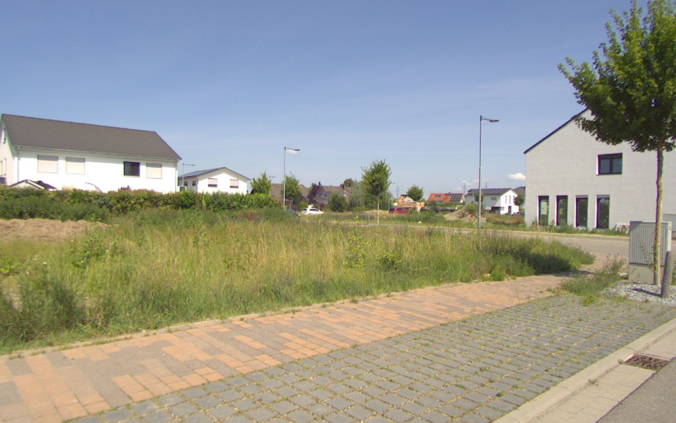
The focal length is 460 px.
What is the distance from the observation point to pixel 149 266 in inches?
259

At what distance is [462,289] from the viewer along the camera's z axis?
29.0 feet

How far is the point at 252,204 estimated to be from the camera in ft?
120

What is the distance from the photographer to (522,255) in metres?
12.1

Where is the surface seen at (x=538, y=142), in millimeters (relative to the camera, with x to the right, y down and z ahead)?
(15625, -5228, 37768)

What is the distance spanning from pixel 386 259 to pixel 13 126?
136ft

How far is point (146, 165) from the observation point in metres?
43.0

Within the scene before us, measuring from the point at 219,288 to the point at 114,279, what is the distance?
4.77 feet

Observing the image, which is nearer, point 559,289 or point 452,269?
point 559,289

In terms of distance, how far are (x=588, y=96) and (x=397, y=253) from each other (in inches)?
221

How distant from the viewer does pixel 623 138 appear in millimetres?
10485

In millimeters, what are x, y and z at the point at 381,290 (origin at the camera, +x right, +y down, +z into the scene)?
(760, 1348, 8263)

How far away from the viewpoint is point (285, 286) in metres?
7.36

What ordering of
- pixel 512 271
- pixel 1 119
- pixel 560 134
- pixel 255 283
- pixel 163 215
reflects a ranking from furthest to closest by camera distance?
pixel 1 119 > pixel 560 134 > pixel 163 215 > pixel 512 271 > pixel 255 283

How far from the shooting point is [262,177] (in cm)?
5612

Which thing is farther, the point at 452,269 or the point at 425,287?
the point at 452,269

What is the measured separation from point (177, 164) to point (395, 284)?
4064 centimetres

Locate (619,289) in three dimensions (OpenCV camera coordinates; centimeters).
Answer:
(539, 144, 934)

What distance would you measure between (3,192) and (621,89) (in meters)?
29.1

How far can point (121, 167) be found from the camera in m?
41.3

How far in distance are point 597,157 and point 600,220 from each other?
4.34 meters

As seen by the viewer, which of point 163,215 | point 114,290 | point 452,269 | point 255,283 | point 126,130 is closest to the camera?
point 114,290

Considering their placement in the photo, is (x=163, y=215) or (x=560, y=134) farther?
(x=560, y=134)
